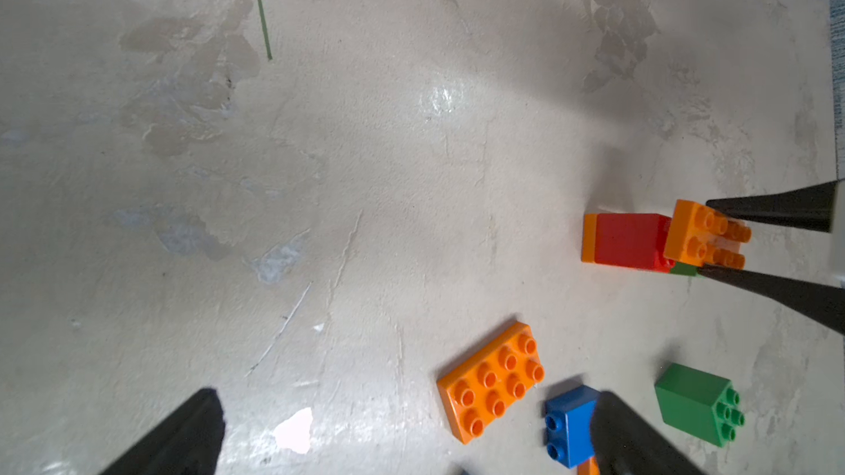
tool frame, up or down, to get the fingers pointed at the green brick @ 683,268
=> Down.
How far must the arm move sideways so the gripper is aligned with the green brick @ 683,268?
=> Right: 0.166 metres.
